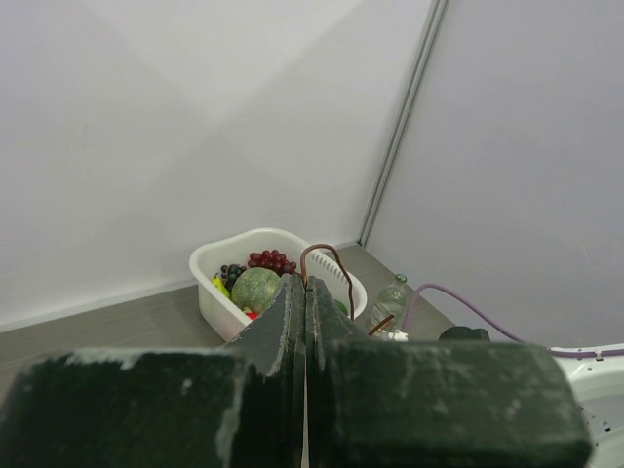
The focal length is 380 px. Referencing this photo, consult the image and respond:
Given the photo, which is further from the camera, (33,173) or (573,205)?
(573,205)

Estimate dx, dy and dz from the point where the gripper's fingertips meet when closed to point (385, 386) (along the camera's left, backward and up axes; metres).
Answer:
(-0.009, 0.117, 0.006)

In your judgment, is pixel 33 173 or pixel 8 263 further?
pixel 8 263

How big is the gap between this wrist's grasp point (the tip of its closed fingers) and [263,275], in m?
0.690

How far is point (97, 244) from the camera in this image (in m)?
0.774

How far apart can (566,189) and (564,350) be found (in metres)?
0.420

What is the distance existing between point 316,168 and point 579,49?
0.614 m

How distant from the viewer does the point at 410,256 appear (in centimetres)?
116.5

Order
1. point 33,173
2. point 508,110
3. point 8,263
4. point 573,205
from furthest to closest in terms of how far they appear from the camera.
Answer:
point 508,110
point 573,205
point 8,263
point 33,173

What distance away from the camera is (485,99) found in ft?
2.979

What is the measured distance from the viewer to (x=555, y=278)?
0.849 metres

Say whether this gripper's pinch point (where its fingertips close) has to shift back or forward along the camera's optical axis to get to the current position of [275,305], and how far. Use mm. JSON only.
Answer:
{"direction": "back", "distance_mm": 45}

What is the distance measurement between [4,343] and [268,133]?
665mm

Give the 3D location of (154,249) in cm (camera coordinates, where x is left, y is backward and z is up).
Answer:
(35.8, -86.1, -2.9)

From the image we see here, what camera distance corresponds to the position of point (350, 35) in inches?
34.04

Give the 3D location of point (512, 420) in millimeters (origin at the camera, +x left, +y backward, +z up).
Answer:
(-16, -30, -15)

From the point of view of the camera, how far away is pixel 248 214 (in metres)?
0.974

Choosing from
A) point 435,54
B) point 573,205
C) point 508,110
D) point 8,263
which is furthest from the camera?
point 435,54

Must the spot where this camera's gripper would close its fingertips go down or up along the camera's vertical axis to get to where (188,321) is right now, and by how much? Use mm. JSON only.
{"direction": "down", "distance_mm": 168}

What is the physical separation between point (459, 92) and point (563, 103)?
0.246 meters

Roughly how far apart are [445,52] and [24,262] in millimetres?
1051

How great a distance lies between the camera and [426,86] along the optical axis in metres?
1.025

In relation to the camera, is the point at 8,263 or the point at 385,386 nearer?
the point at 385,386

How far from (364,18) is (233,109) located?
1.211 feet

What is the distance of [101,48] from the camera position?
605 millimetres

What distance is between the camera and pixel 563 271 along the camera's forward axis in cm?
83.4

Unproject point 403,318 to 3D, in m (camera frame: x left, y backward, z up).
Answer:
(-0.235, -0.997, -0.214)
